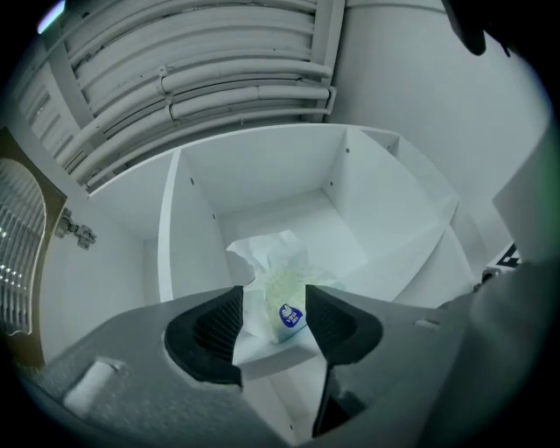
the spot at (390, 227) distance from lens = 263 millimeters.
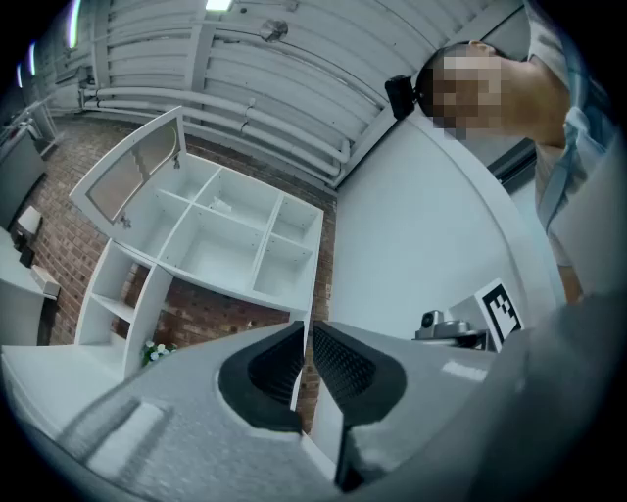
the spot at (241, 171) distance from lens = 1182 millimeters.
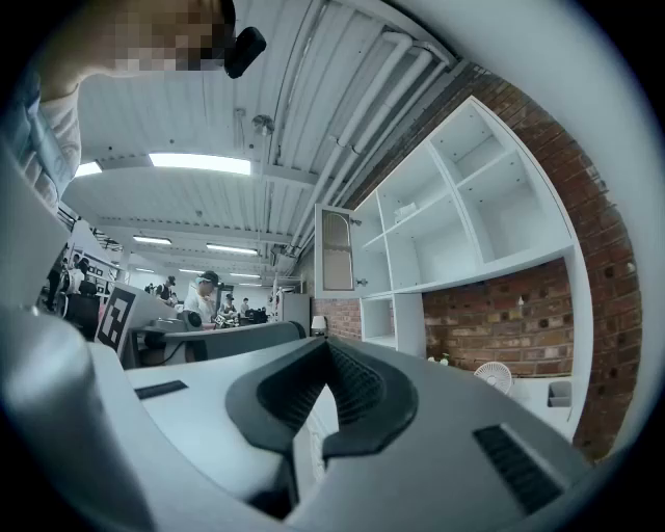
the spot at (405, 296) distance from lens = 747 millimeters.
